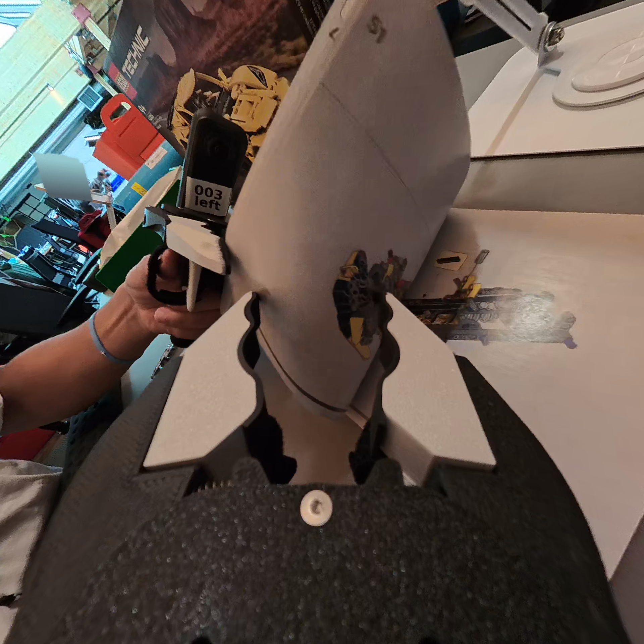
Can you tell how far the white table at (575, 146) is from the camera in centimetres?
19.6 cm
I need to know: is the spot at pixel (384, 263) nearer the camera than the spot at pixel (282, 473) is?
yes
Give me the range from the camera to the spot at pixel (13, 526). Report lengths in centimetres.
29.4 cm
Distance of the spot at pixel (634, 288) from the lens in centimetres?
13.9 cm
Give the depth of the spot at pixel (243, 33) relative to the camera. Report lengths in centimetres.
25.7 cm
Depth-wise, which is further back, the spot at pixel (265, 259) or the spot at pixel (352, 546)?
the spot at pixel (265, 259)
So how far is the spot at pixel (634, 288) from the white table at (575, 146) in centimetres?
12.7 cm
